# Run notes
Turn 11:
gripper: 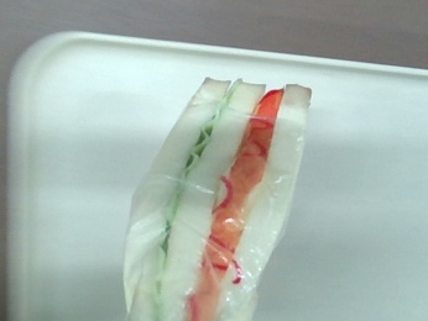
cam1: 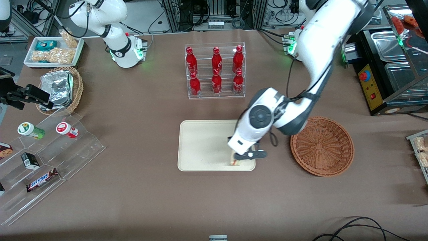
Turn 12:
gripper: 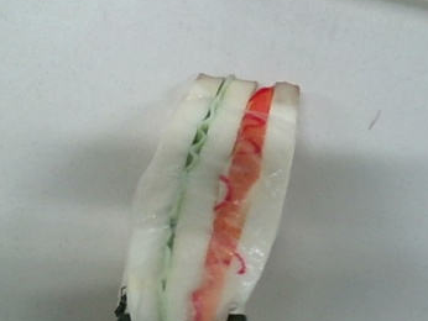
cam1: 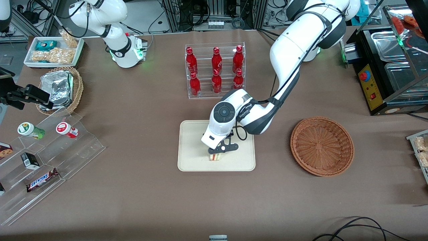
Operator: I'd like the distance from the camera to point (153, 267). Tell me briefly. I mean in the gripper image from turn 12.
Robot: The range from the camera to point (153, 267) is 5.8 inches.
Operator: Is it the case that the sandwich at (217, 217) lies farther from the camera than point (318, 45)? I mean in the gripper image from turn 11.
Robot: No.
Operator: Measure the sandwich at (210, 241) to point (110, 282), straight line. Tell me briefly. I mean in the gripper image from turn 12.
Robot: The sandwich at (210, 241) and point (110, 282) are 3.7 inches apart.
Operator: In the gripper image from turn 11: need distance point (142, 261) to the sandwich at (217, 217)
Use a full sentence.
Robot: The vector from point (142, 261) to the sandwich at (217, 217) has a length of 0.9 inches.
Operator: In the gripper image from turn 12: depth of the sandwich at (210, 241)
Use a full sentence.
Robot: Judging by eye, the sandwich at (210, 241) is 5.9 inches from the camera.
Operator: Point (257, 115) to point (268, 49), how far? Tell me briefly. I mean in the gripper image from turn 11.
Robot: Between point (257, 115) and point (268, 49), the distance is 4.9 inches.
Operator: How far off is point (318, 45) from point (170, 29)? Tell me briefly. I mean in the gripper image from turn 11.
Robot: The estimated distance from point (318, 45) to point (170, 29) is 3.2 inches.
